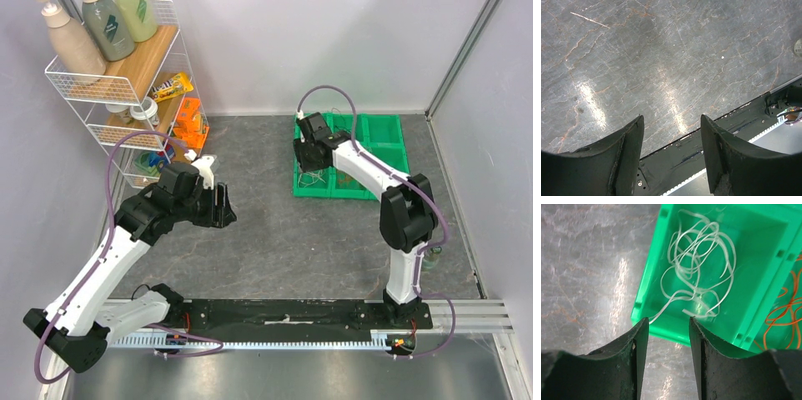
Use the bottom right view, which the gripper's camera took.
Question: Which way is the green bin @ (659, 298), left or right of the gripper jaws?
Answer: left

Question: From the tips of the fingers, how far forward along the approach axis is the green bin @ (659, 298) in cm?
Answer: about 7.5 cm

